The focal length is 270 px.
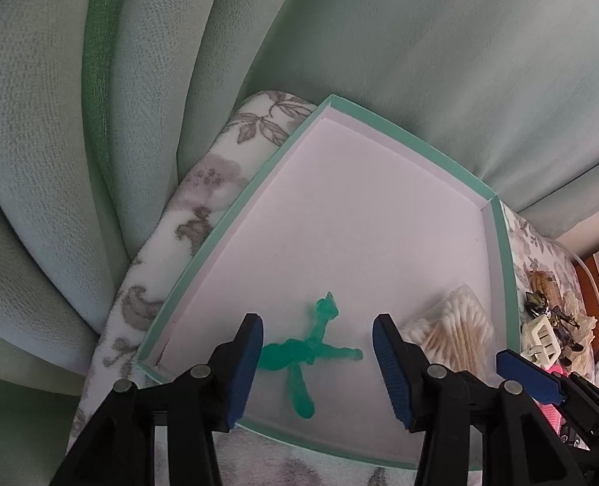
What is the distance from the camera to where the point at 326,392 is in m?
0.131

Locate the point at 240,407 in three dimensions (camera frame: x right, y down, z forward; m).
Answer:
(-0.020, 0.053, 0.074)

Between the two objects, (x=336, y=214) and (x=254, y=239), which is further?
(x=336, y=214)

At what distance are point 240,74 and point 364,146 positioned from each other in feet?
0.502

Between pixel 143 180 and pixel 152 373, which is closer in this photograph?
pixel 152 373

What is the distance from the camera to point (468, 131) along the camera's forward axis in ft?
0.814

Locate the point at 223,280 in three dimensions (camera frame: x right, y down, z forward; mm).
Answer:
(-44, 21, 151)

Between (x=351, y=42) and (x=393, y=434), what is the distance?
321 millimetres

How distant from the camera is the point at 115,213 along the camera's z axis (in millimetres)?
142

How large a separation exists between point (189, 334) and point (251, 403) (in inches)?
1.88

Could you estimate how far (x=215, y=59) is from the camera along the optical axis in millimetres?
130

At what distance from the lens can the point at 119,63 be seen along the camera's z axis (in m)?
0.071

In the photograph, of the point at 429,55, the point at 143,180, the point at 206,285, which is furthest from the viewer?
the point at 429,55

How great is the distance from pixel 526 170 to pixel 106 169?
0.424 meters

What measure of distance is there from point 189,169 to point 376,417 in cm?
21.7

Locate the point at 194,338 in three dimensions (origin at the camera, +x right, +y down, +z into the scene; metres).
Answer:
(-0.056, 0.050, 0.129)

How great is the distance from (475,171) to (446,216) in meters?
0.111

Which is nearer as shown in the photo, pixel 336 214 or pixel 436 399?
pixel 436 399

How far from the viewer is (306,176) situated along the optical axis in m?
0.217

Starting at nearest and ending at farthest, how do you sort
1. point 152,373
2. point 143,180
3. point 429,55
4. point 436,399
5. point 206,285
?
point 436,399, point 152,373, point 143,180, point 206,285, point 429,55

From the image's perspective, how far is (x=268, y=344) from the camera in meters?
0.134

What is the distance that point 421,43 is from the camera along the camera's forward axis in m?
0.185

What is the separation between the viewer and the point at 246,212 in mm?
177
